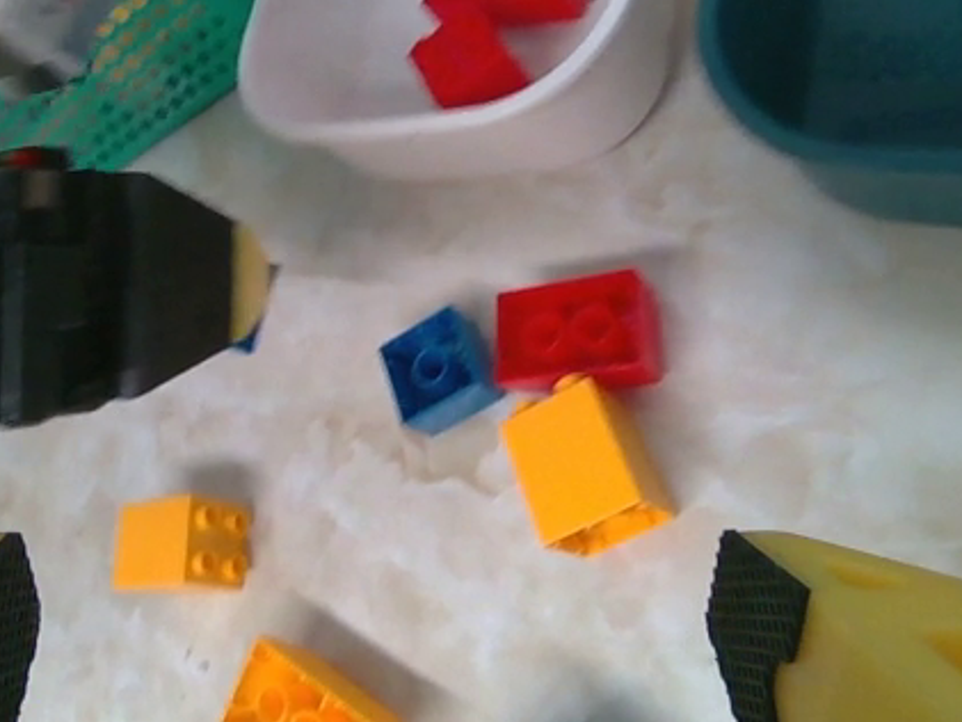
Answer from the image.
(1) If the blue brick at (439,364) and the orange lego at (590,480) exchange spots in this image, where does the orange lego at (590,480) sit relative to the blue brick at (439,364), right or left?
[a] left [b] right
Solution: a
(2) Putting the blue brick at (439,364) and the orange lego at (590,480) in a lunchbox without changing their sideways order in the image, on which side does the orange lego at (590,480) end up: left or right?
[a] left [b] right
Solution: b
